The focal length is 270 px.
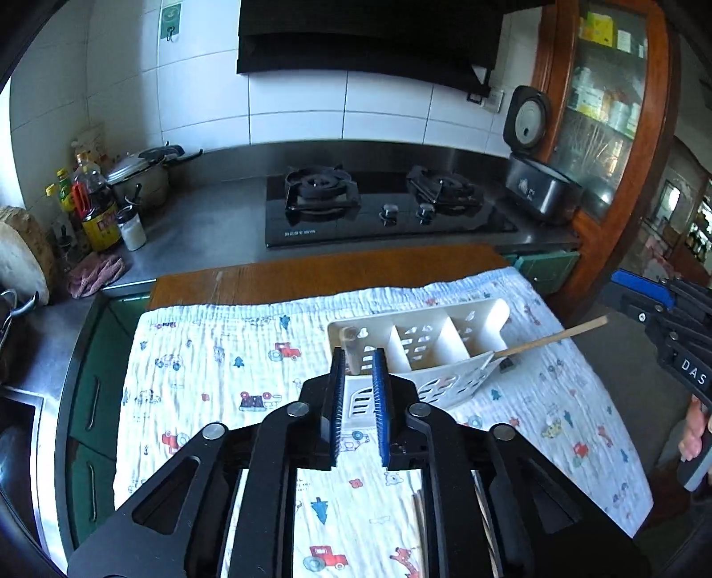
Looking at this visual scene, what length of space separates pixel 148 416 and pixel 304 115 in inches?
36.72

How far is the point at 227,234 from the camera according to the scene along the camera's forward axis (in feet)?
1.957

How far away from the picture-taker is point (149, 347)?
33.9 cm

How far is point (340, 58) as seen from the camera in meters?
0.627

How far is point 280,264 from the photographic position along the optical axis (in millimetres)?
518

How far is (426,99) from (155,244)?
1.015 meters

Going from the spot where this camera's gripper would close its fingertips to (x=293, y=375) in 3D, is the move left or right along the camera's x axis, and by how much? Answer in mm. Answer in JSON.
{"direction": "left", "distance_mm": 87}

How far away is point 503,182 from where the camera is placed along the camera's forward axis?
929 mm

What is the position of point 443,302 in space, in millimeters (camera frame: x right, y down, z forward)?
(149, 27, 471)

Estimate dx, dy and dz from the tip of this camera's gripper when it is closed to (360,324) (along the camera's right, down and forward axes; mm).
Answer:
(1, -1, 121)

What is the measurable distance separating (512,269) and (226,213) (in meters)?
0.744

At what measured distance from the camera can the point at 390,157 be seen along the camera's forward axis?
0.956 metres

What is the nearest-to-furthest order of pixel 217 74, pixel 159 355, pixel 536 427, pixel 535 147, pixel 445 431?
pixel 445 431 < pixel 536 427 < pixel 159 355 < pixel 217 74 < pixel 535 147

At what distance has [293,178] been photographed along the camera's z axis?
0.748 m

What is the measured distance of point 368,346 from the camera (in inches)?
10.87

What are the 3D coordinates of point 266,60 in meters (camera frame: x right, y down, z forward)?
(-0.276, -0.675, 0.572)

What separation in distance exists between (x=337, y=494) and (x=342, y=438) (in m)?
0.071

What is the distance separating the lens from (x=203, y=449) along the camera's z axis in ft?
0.166

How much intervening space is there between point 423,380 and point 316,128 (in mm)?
904

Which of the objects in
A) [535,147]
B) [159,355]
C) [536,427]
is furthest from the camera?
[535,147]

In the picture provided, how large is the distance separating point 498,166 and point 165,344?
4.527 ft

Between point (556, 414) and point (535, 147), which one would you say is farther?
point (535, 147)

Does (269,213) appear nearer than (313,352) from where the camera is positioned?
No

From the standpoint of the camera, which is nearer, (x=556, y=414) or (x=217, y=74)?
(x=556, y=414)

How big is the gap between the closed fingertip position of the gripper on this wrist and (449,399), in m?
0.218

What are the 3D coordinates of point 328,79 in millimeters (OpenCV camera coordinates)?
(-103, -692, 717)

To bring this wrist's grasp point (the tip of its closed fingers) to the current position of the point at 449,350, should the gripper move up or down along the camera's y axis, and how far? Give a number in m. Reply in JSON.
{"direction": "down", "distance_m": 0.033}
